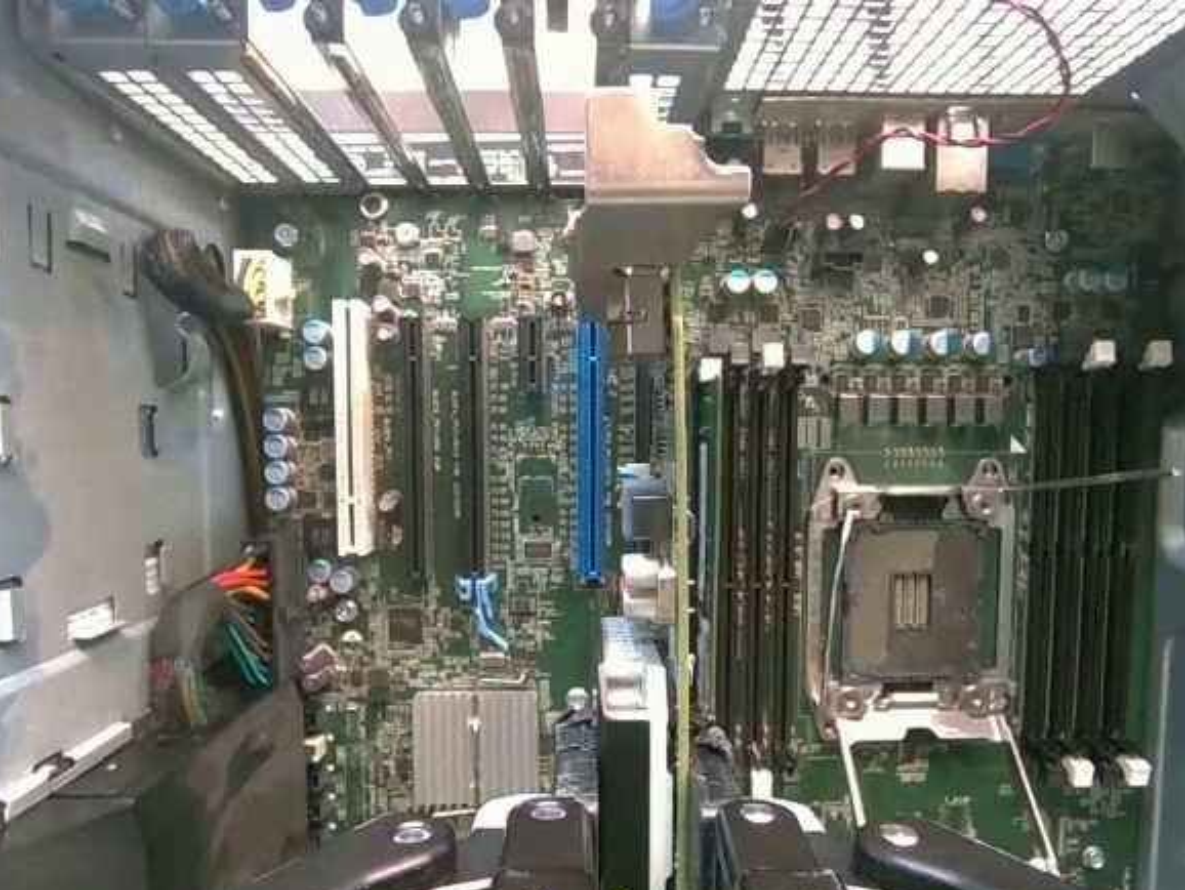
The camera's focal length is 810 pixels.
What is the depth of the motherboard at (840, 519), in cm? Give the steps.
Real size ≈ 31.5 cm
Edge pixels: (275, 519), (1149, 519)
Size in the image = 1149 - 275 = 874 px
Distance from the camera = focal length * real size / size in the image = 810 * 31.5 / 874 = 29.2 cm
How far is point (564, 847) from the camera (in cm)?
9.8
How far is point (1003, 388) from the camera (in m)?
0.29
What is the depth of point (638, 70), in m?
0.18
